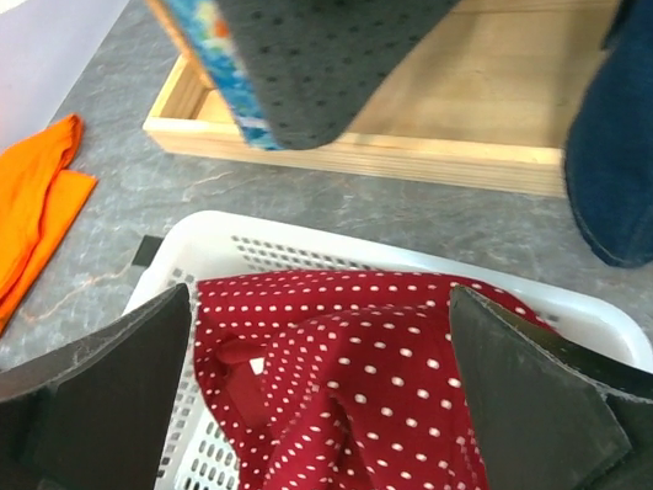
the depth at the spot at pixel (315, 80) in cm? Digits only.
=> 30.7
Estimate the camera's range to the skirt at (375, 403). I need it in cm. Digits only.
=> 24.5
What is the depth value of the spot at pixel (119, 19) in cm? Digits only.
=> 75.3
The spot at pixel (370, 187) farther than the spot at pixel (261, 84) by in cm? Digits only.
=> 18.1
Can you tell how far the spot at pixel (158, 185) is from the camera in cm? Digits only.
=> 57.3
